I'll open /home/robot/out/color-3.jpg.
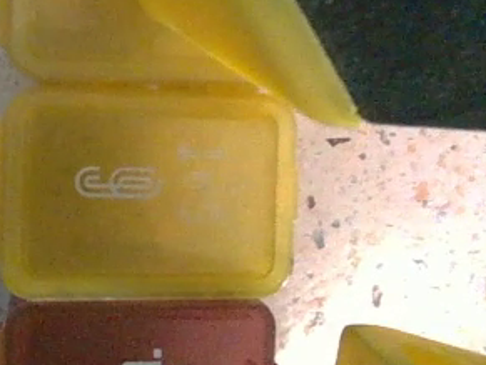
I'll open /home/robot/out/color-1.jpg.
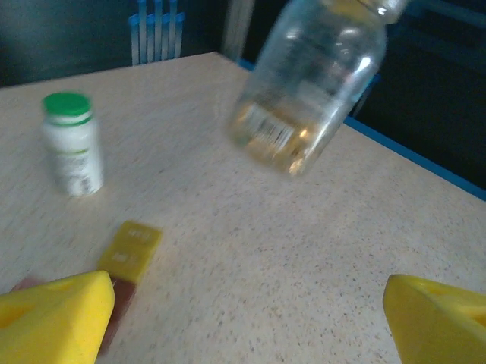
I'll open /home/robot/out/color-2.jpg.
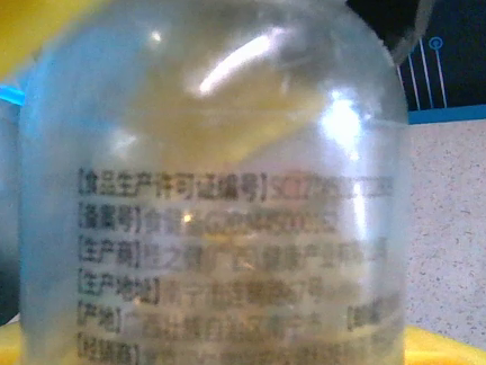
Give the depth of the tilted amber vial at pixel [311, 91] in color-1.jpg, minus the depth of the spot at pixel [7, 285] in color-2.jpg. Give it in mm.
-399 mm
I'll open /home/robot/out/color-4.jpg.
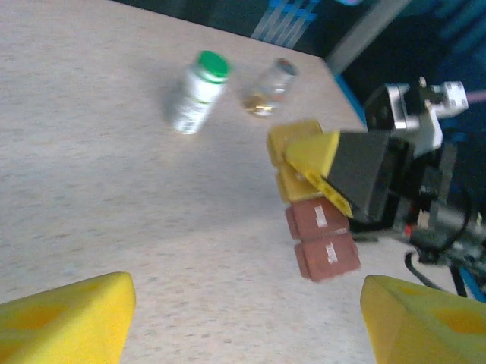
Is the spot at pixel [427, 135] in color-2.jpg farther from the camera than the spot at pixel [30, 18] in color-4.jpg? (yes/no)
yes
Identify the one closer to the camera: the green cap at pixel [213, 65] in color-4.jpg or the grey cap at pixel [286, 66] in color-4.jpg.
the green cap
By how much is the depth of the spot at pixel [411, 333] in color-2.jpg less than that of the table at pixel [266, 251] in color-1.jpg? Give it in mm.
252 mm
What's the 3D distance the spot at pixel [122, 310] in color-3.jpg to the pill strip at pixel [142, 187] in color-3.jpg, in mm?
18 mm
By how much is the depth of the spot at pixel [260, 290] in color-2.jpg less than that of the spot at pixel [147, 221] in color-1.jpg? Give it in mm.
274 mm
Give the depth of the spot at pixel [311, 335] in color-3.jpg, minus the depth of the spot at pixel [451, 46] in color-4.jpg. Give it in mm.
-488 mm
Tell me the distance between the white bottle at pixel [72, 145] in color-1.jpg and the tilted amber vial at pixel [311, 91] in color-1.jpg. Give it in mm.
247 mm
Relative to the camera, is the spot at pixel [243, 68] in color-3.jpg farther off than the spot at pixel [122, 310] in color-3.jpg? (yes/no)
no
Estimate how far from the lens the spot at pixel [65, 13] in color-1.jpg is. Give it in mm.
457 mm
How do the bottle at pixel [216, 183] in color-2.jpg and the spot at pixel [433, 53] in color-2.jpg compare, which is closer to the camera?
the bottle at pixel [216, 183] in color-2.jpg
